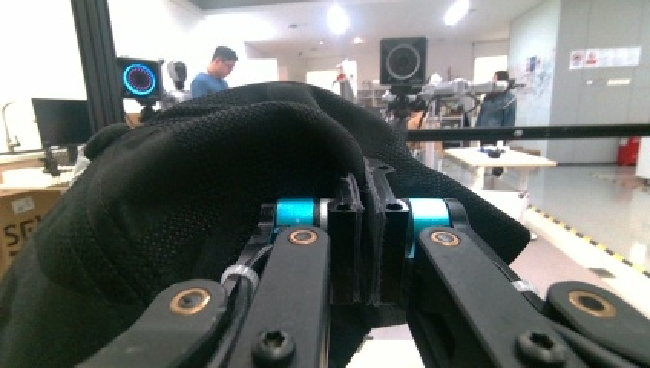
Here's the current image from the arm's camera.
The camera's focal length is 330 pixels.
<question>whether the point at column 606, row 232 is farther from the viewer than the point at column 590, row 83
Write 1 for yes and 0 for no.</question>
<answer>0</answer>
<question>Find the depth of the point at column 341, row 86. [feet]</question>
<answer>Around 6.2 ft.</answer>
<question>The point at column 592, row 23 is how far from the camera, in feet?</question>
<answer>Approximately 16.6 ft.</answer>
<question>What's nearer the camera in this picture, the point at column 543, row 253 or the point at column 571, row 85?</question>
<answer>The point at column 543, row 253 is the nearer one.</answer>
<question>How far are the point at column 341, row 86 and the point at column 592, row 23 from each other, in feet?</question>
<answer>Straight line: 17.9 ft.</answer>
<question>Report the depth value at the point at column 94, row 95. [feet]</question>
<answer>That's 3.6 ft.</answer>
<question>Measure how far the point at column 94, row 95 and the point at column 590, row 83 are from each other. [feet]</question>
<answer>Looks like 21.6 ft.</answer>
